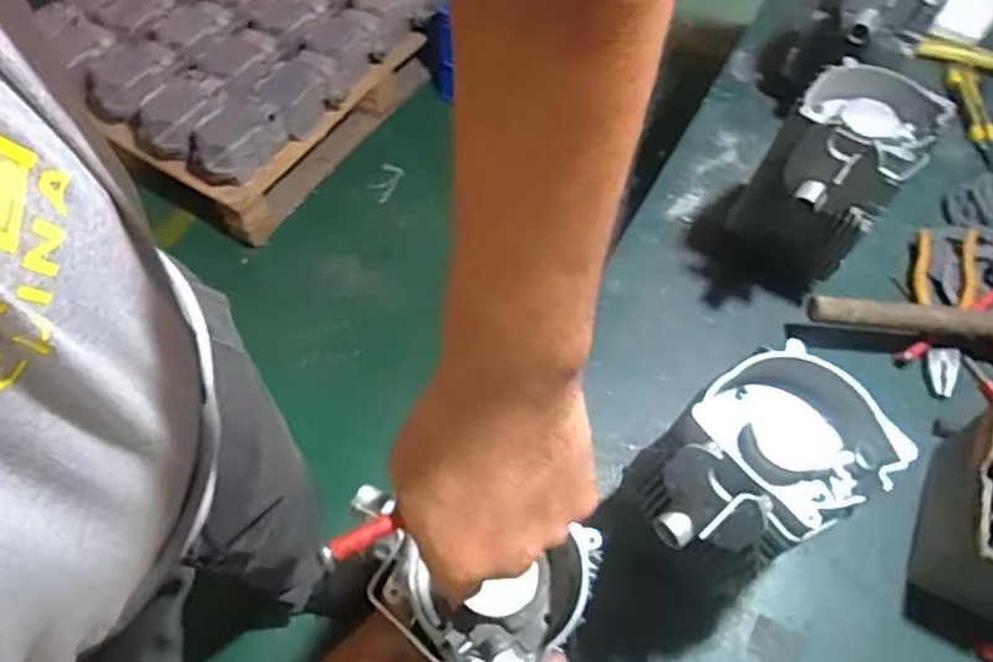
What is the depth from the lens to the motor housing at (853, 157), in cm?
69.6
